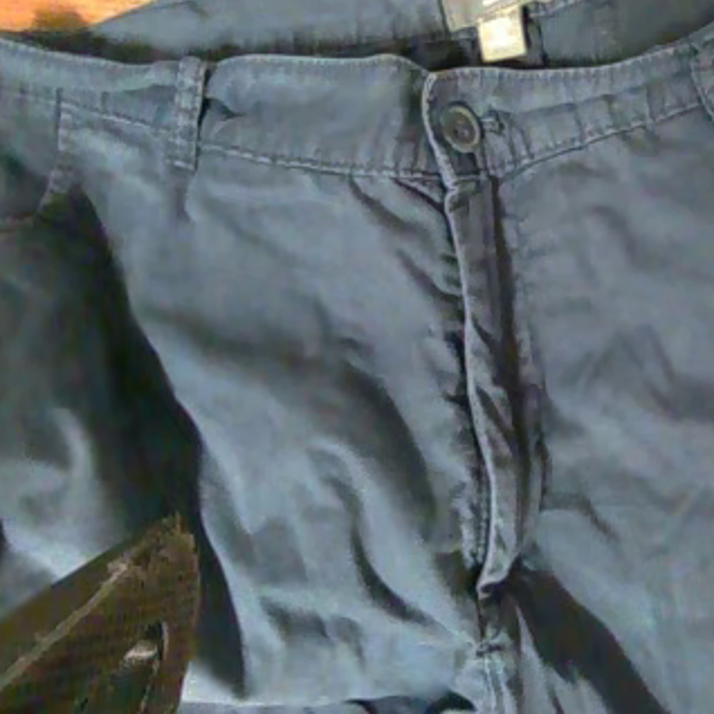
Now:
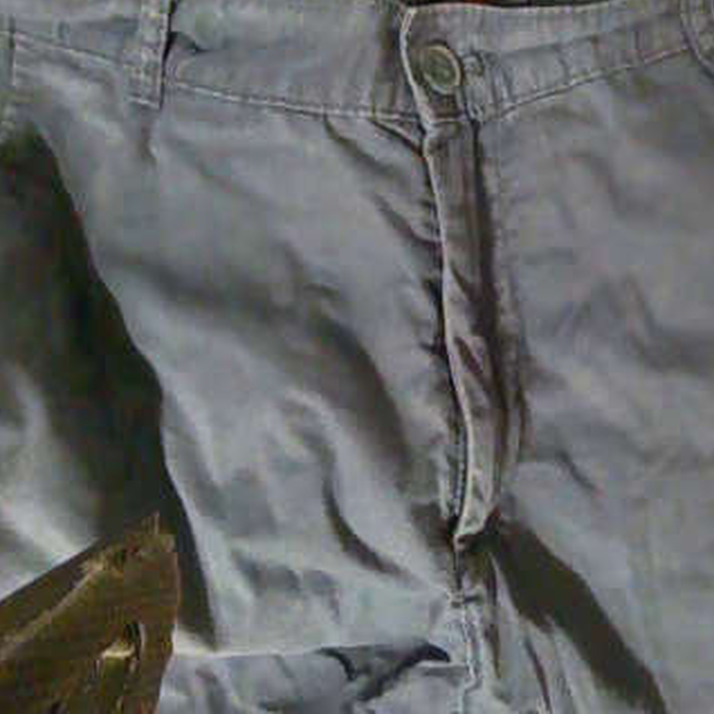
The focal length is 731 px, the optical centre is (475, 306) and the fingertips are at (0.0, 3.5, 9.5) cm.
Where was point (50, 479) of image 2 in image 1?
[91, 522]
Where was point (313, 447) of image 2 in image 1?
[341, 495]
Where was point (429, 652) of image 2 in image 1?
[454, 701]
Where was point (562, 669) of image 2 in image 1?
out of view
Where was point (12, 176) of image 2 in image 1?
[58, 234]
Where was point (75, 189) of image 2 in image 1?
[116, 246]
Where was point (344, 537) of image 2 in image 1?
[371, 584]
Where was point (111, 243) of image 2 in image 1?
[149, 298]
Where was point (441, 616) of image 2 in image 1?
[465, 665]
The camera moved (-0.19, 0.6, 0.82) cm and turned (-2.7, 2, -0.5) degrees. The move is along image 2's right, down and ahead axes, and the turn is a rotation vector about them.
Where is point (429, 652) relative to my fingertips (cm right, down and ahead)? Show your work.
Match in image 1: (454, 701)
Lens distortion: small
Corrected for the turn = (454, 701) rotated by (2.7, -2, 0.5) degrees = (426, 658)
Parallax in y = 658 - 652 = 6 px, too small to triangulate
Depth ~ 26.8 cm
Right of the camera = (x - centre x) * depth / focal length = (429 - 475) * 26.8 / 731 = -1.7 cm
Down from the camera = (y - centre y) * depth / focal length = (652 - 306) * 26.8 / 731 = 12.7 cm
From the fingertips = (right, down, depth) - fingertips = (-1.7, 12.7, 26.8) - (0.0, 3.5, 9.5) = (-1.7, 9.2, 17.3) cm
Between the fingers? no
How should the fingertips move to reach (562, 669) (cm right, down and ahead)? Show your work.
Match in image 1: out of view, so can't triangulate
Depth ~ 26.8 cm
Right of the camera = (x - centre x) * depth / focal length = (562 - 475) * 26.8 / 731 = 3.2 cm
Down from the camera = (y - centre y) * depth / focal length = (669 - 306) * 26.8 / 731 = 13.3 cm
From the fingertips = (right, down, depth) - fingertips = (3.2, 13.3, 26.8) - (0.0, 3.5, 9.5) = (3.2, 9.8, 17.3) cm
Between the fingers? no
